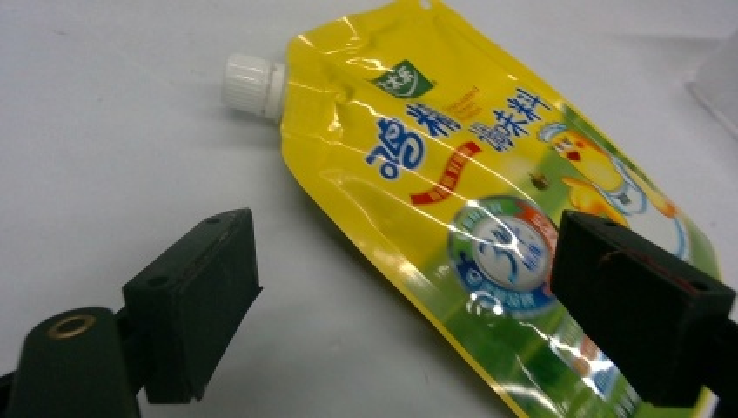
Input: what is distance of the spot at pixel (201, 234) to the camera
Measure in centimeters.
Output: Close to 8.0 centimeters.
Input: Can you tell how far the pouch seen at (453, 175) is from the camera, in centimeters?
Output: The camera is 13.9 centimeters from the pouch seen at (453, 175).
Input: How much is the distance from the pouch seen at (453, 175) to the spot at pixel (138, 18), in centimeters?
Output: Around 15.6 centimeters.
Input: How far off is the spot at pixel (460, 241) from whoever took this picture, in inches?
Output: Its depth is about 5.0 inches.
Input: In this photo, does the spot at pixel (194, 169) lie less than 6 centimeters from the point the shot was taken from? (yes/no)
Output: No.
